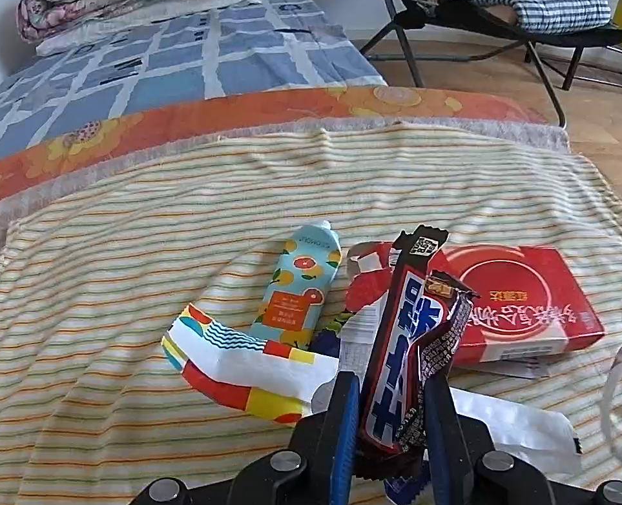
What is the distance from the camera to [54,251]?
0.875ft

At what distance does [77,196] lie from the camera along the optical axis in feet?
1.000

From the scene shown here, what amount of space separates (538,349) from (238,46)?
0.710m

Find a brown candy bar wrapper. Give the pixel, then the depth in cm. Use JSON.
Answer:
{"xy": [404, 349], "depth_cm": 12.1}

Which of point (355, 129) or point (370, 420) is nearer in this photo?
point (370, 420)

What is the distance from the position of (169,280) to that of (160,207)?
2.88 inches

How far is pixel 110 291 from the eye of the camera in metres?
0.242

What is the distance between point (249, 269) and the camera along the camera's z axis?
0.250 m

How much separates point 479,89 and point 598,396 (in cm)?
133.1

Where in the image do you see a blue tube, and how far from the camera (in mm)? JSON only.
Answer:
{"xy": [300, 284], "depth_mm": 234}

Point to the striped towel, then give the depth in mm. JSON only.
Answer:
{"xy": [129, 426], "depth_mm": 180}

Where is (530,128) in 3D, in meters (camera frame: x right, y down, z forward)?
(0.245, -0.150, 0.392)

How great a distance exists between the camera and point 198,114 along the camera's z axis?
0.431 meters

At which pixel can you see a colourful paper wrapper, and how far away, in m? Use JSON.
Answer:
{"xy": [232, 362], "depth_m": 0.159}

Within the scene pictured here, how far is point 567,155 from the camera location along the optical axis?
37.3 cm

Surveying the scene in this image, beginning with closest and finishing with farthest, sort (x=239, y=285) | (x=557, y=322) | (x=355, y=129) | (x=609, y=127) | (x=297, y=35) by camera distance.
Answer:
(x=557, y=322), (x=239, y=285), (x=355, y=129), (x=297, y=35), (x=609, y=127)

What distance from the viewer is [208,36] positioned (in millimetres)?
755

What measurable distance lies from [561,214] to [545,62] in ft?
5.388

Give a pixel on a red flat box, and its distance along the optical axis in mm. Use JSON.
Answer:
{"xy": [517, 297], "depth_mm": 200}

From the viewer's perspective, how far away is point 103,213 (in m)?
0.290

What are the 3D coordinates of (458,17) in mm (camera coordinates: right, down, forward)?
(295, -533, 728)

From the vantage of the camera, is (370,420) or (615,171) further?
(615,171)
